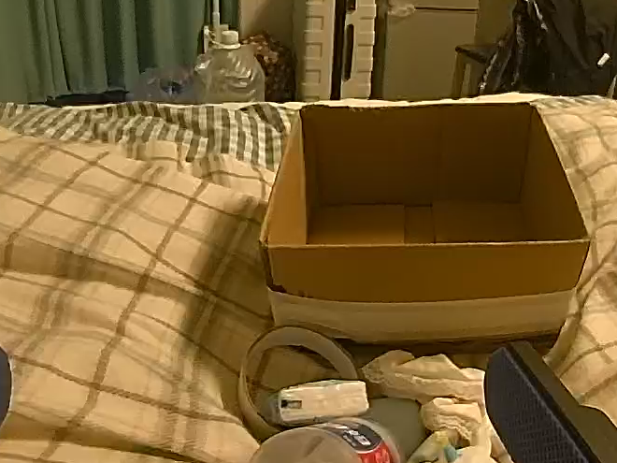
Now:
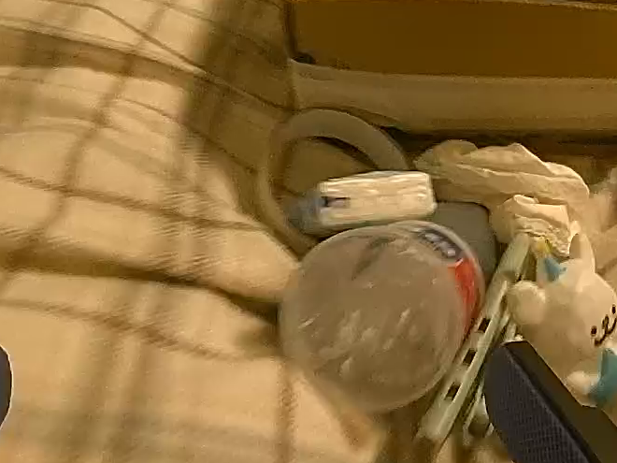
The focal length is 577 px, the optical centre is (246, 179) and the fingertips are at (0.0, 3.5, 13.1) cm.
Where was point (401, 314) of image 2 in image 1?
out of view
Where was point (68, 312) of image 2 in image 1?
out of view
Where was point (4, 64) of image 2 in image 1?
[43, 273]
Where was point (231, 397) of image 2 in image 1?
out of view
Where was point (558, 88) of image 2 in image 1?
[483, 306]
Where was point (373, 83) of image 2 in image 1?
[332, 308]
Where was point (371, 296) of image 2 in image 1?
out of view
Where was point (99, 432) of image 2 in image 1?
out of view
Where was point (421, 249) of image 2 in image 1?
[340, 443]
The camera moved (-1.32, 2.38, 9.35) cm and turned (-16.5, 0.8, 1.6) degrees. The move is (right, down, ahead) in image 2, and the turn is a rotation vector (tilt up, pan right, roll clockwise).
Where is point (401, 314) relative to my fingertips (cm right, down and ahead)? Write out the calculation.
Same point in image 1: out of view, so can't triangulate
Estimated depth ≈ 18.1 cm
Right of the camera ≈ 5.1 cm
Down from the camera ≈ 4.4 cm
Offset = (right, down, depth) - fingertips = (5.1, 4.4, 18.1) - (0.0, 3.5, 13.1) = (5.1, 0.9, 5.0) cm
Between the fingers? no
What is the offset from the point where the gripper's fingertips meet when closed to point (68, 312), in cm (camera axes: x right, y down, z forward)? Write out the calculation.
Same point in image 1: out of view, so can't triangulate
Estimated depth ≈ 18.0 cm
Right of the camera ≈ -5.8 cm
Down from the camera ≈ 4.4 cm
Offset = (right, down, depth) - fingertips = (-5.8, 4.4, 18.0) - (0.0, 3.5, 13.1) = (-5.8, 0.9, 4.9) cm
Between the fingers? no
